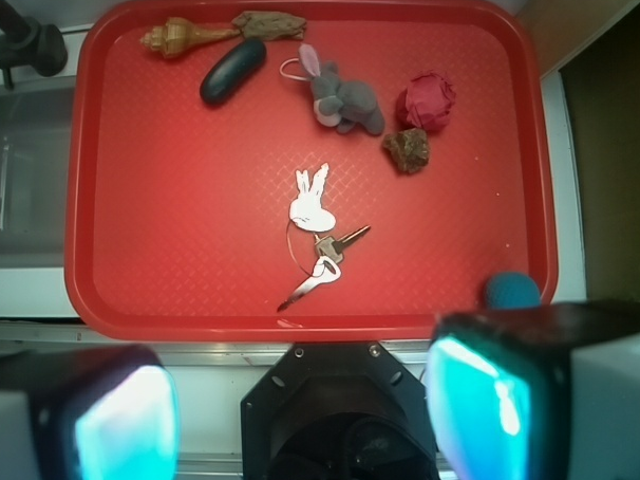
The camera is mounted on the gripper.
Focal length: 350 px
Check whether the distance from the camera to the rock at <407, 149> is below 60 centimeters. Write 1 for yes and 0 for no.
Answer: 1
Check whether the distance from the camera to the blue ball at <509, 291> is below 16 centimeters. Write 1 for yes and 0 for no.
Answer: 0
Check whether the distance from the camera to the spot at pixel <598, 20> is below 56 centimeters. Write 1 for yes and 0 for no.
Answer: 1
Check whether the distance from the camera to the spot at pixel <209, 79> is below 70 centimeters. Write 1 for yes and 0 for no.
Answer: 1
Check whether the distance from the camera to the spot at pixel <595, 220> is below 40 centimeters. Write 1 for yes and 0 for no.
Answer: 1
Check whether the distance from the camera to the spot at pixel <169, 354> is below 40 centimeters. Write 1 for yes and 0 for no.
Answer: 1
